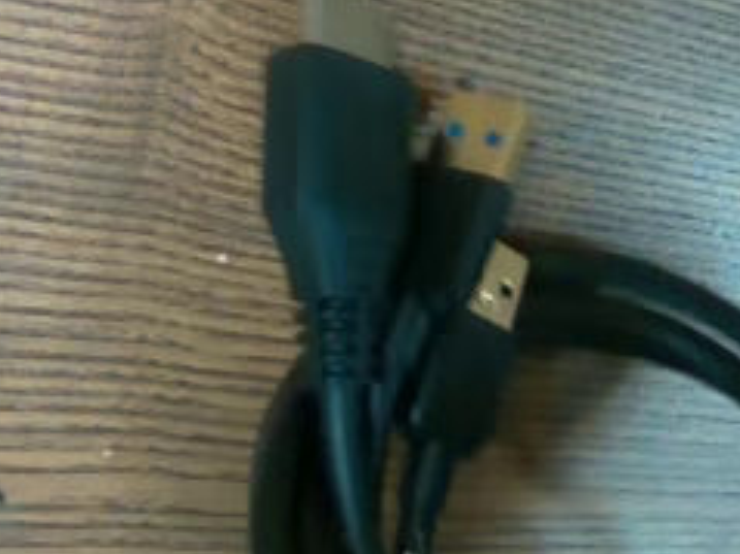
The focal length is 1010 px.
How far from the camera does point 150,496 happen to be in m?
0.15

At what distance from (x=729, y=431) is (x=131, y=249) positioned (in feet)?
0.38

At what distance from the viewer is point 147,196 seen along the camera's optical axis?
0.14 m

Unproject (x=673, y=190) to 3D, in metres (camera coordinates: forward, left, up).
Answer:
(0.167, -0.052, 0.015)

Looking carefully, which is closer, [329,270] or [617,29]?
[329,270]

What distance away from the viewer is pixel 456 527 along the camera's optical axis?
0.17 meters

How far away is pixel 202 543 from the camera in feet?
0.52

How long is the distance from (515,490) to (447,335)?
1.77 inches

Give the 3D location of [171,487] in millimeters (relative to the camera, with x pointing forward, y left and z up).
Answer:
(155, 29, -32)

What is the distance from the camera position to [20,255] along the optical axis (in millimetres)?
139

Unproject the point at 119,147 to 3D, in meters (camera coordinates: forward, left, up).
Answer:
(0.138, 0.033, 0.017)

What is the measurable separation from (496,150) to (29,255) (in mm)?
67

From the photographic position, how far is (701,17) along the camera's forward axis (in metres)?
0.16

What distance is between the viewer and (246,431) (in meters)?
0.16

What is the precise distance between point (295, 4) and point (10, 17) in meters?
0.04

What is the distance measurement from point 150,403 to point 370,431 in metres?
0.03

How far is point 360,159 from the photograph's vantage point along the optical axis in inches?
5.22

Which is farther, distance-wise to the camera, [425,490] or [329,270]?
[425,490]

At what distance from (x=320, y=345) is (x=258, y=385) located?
22 mm

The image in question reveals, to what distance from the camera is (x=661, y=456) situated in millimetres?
183

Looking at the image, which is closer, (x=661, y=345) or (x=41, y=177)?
(x=41, y=177)
